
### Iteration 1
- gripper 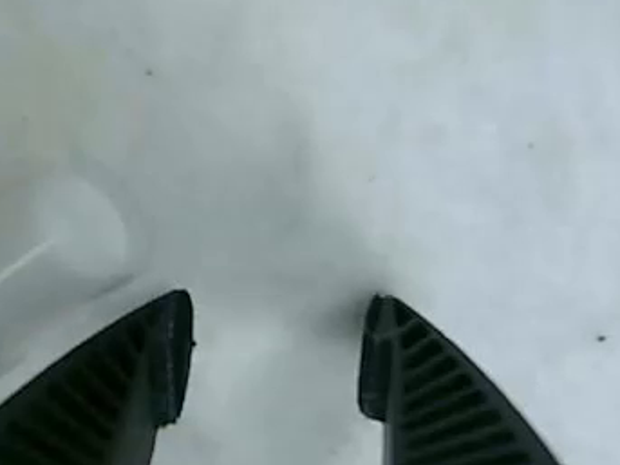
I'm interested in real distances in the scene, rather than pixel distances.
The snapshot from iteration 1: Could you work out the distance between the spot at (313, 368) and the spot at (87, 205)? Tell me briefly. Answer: Just about 48mm.
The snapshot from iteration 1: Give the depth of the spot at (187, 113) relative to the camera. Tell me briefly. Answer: That's 124mm.

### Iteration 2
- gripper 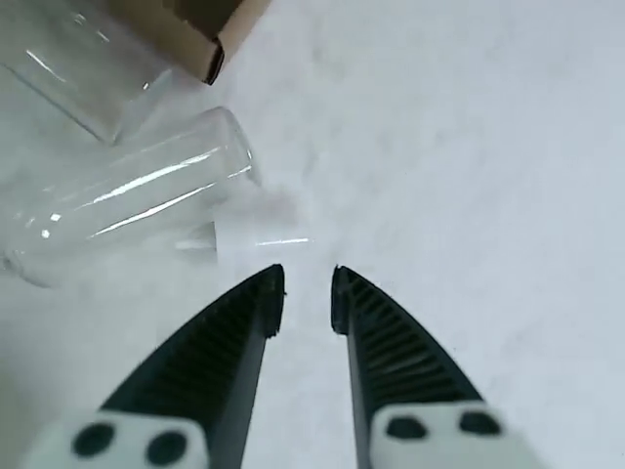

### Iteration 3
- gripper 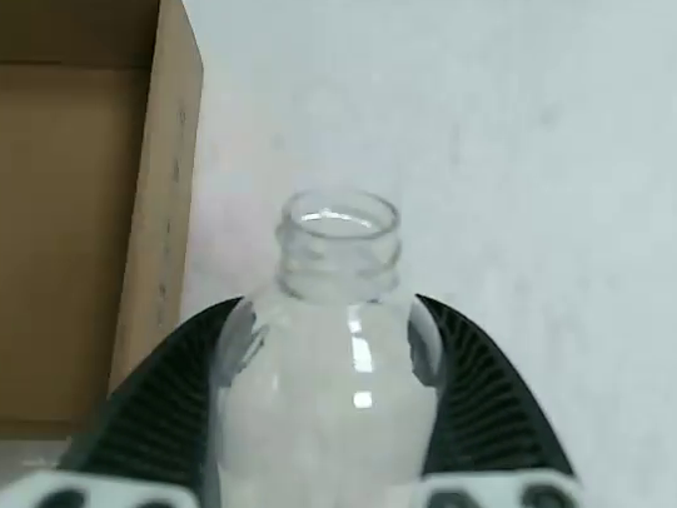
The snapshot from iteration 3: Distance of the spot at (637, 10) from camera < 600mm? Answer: Yep.
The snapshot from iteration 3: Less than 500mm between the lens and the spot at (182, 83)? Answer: Yep.
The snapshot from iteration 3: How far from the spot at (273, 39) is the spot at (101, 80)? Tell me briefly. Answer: It comes to 83mm.
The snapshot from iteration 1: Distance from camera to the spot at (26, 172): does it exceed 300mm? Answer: Nope.
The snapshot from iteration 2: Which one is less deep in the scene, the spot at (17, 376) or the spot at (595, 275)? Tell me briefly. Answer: The closer one is the spot at (17, 376).
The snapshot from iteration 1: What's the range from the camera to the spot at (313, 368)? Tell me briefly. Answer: Maybe 141mm.
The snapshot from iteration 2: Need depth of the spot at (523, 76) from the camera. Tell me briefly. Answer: Roughly 256mm from the viewpoint.
